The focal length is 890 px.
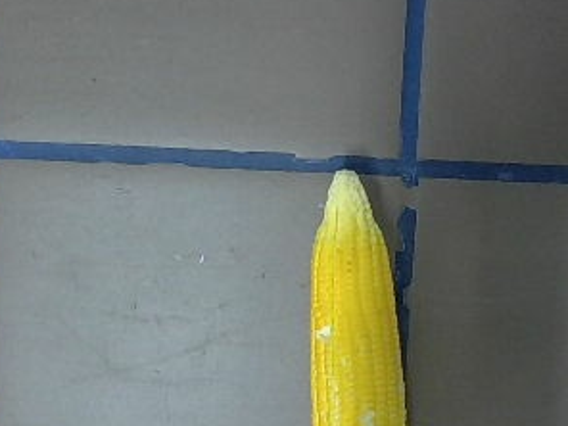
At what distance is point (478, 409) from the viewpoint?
1.650ft

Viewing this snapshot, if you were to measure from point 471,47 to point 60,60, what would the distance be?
0.727 ft

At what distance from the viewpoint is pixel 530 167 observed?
0.48 meters

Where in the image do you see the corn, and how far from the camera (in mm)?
(361, 359), 453 mm

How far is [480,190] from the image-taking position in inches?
19.17

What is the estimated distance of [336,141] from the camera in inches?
19.24

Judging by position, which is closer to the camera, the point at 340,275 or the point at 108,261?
the point at 340,275

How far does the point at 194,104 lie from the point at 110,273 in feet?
0.35

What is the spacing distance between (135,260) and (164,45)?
12.0 centimetres

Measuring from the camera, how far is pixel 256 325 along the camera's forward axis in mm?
505

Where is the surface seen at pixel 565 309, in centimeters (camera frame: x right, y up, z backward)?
(15.8, -5.5, -49.2)

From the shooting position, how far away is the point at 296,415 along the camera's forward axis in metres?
0.51

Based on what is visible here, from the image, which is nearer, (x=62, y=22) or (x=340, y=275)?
(x=340, y=275)

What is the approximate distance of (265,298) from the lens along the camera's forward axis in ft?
1.65

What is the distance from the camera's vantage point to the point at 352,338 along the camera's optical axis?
0.45 meters

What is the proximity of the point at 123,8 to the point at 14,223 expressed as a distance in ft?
0.44

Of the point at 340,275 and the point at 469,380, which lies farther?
the point at 469,380

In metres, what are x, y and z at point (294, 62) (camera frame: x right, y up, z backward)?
(0.006, 0.081, -0.484)
